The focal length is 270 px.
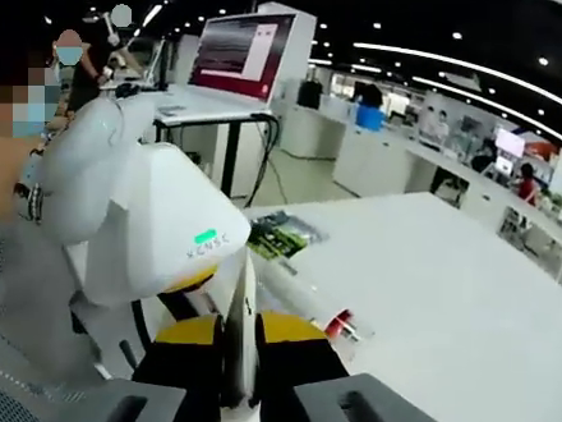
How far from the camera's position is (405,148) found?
247.9 cm

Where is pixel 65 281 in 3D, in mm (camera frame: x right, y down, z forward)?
(-261, 94, 248)

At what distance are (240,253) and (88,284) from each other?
32.8 cm

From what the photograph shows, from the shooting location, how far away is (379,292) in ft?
1.29

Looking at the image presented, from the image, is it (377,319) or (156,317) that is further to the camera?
(377,319)

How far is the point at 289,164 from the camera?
3.50 metres

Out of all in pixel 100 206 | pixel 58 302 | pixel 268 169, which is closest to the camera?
pixel 100 206

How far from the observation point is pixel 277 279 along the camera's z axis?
32.1 cm

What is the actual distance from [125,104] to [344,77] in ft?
19.32

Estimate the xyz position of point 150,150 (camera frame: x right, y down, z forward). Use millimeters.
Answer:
(-44, -21, 83)

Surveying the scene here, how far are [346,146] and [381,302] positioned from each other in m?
2.83

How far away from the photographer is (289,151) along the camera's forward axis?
12.715 ft

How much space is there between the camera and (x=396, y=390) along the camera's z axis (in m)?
0.23

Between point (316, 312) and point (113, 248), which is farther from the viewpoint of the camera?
point (316, 312)

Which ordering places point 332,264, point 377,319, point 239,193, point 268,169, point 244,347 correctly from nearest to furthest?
point 244,347, point 377,319, point 332,264, point 239,193, point 268,169

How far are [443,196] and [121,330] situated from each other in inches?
167.39

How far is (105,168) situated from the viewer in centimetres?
6.4

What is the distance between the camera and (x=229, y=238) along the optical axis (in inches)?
3.72

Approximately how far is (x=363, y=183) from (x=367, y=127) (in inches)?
26.00

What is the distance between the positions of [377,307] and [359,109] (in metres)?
2.99

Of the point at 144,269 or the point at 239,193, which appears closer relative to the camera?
the point at 144,269

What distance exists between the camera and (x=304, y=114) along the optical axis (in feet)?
11.65

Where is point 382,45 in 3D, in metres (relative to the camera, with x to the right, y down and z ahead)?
(2.218, -3.296, 4.508)
